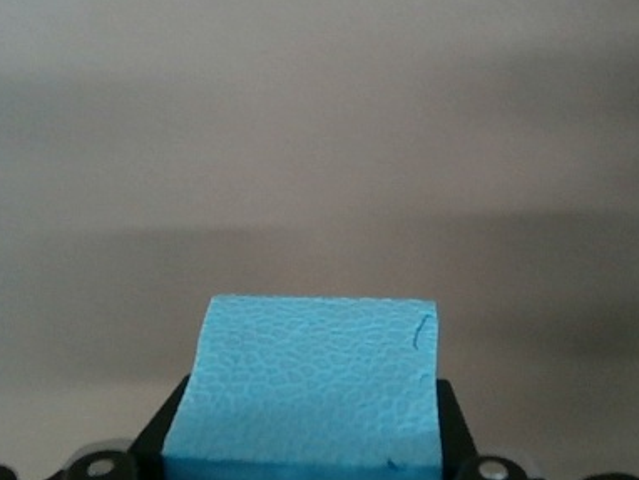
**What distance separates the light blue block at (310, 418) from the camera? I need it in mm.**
approx. 131 mm

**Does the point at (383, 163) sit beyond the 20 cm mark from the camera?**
yes

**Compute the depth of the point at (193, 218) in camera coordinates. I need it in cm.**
approx. 29.8 cm

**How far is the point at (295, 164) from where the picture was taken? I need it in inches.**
approx. 11.3 in

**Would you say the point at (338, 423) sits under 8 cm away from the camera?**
no

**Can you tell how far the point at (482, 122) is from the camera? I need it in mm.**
approx. 277 mm

